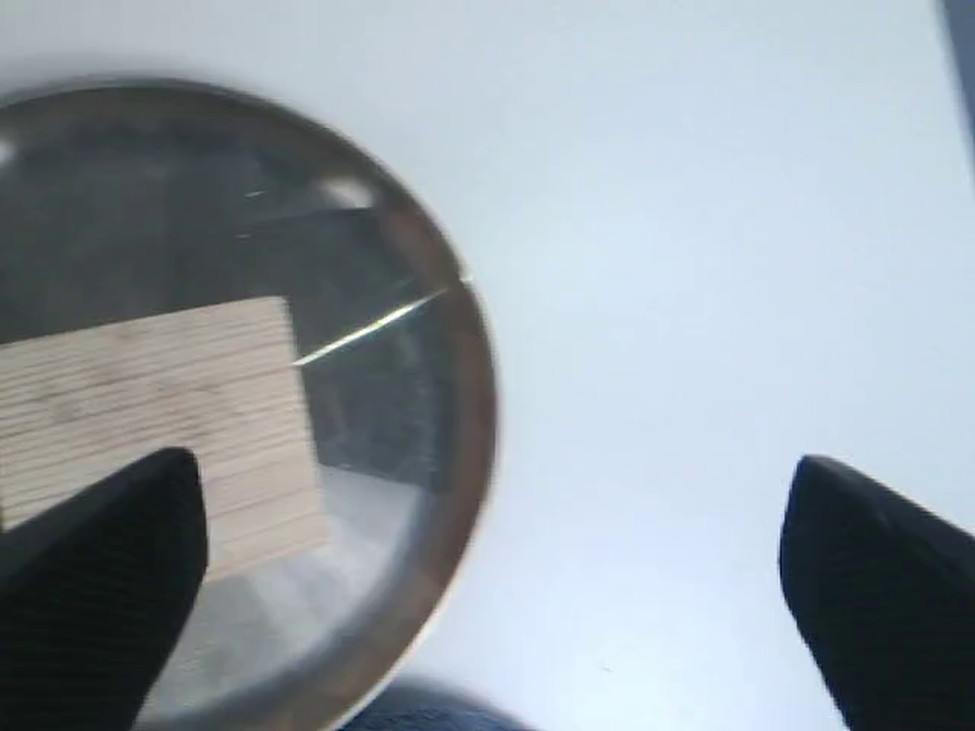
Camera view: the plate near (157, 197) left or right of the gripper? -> left
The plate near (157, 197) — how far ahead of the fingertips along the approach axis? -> 187 millimetres
